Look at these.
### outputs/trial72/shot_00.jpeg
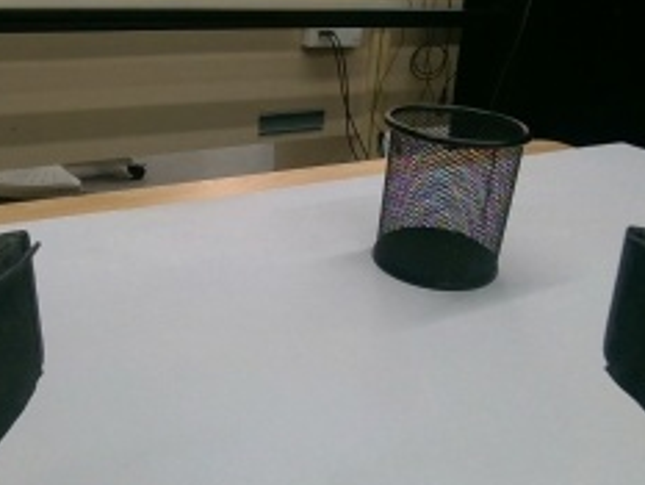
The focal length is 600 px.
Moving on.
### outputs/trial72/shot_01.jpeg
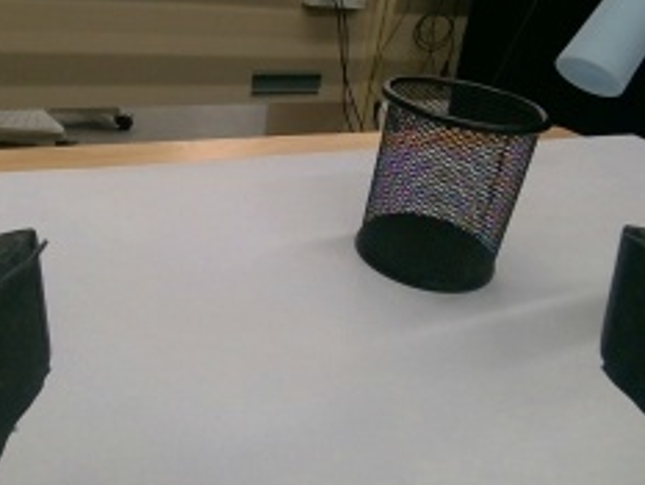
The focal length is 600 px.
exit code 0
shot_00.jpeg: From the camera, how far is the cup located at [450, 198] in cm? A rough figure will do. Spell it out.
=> thirty-six centimetres
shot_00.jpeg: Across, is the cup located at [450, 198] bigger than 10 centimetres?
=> no
